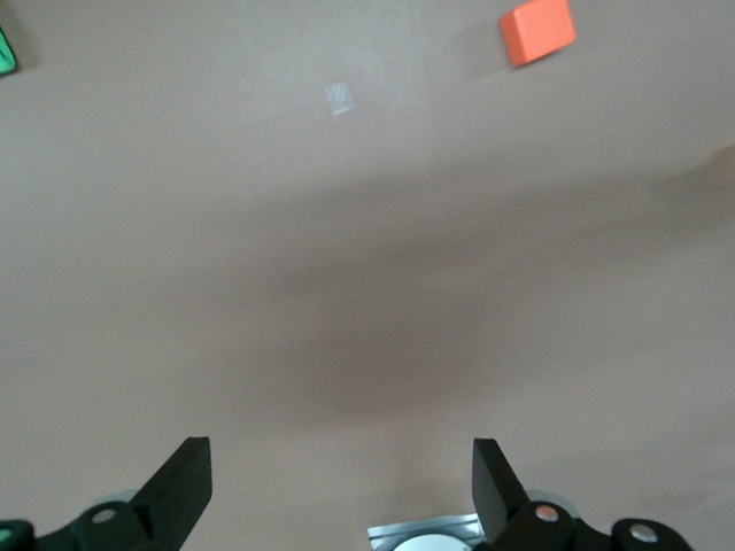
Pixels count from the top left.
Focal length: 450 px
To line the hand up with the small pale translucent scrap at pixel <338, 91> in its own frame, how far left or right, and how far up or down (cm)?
left by 2.6 cm, up by 23.9 cm
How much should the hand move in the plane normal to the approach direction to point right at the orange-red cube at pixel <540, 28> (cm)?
right by 17.2 cm, up by 28.0 cm
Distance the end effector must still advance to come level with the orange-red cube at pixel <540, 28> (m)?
0.284 m
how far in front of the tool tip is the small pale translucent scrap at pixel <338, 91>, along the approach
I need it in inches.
13.4 in
